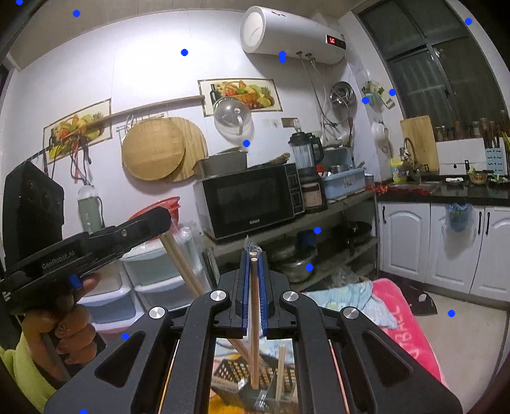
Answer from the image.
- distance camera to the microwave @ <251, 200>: 85.5cm
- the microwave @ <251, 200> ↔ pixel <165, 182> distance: 54.6cm
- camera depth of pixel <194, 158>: 108.3cm
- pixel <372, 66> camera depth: 125.1cm
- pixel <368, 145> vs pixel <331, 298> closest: pixel <331, 298>
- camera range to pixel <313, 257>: 99.4cm
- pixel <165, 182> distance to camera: 104.5cm
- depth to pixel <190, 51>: 101.9cm
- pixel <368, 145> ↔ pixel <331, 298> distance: 138.7cm
